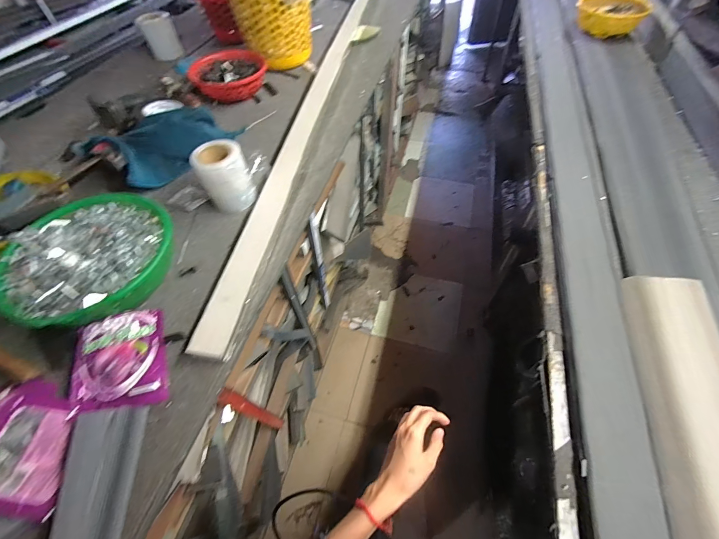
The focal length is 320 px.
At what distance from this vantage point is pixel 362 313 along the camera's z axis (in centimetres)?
162.2

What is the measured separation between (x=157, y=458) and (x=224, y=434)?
242 millimetres

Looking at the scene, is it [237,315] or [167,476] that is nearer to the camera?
[167,476]

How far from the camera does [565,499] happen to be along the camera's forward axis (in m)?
0.425

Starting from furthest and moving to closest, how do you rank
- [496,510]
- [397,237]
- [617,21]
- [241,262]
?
1. [397,237]
2. [617,21]
3. [496,510]
4. [241,262]

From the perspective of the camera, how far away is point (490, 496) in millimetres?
1030

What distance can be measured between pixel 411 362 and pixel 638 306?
3.080 feet

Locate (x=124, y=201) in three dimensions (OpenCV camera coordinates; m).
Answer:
(-0.393, -0.114, 0.535)

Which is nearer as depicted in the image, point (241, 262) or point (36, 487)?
point (36, 487)

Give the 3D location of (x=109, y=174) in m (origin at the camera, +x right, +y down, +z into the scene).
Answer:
(-0.498, -0.190, 0.640)

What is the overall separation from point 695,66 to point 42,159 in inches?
67.46

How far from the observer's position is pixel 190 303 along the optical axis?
48.7 cm

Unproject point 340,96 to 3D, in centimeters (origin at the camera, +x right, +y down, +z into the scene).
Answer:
(-4.8, -43.5, 80.7)

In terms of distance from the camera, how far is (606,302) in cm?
56.9

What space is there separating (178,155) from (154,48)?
1.899 feet

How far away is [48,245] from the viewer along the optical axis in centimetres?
44.9

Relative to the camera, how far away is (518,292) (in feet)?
3.824

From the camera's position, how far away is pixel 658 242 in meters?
0.628

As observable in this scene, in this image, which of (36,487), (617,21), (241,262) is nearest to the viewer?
(36,487)

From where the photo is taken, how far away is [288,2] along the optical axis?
796 millimetres

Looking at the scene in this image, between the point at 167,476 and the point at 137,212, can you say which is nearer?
the point at 167,476

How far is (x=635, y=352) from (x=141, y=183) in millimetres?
912

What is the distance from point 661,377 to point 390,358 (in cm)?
102.3
